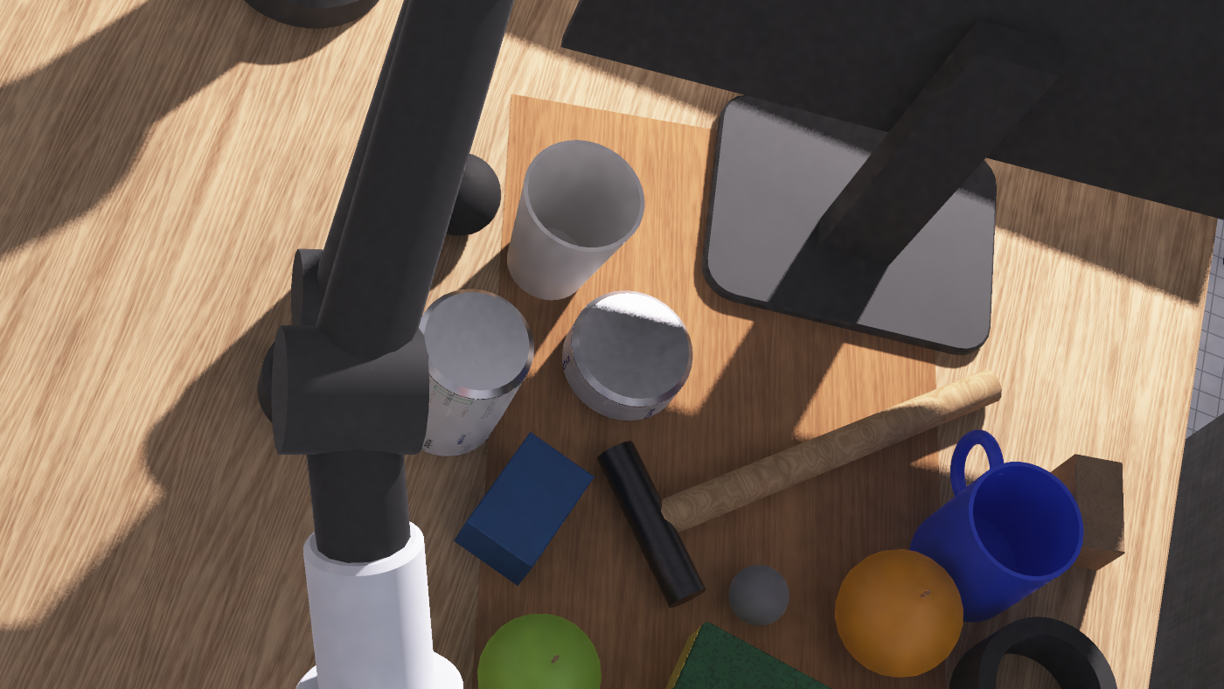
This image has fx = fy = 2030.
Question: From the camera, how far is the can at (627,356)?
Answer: The can at (627,356) sits about 1.36 metres away.

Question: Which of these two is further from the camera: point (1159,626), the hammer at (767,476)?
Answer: Point (1159,626), by depth.

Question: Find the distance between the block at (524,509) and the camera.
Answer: Its depth is about 1.29 metres.

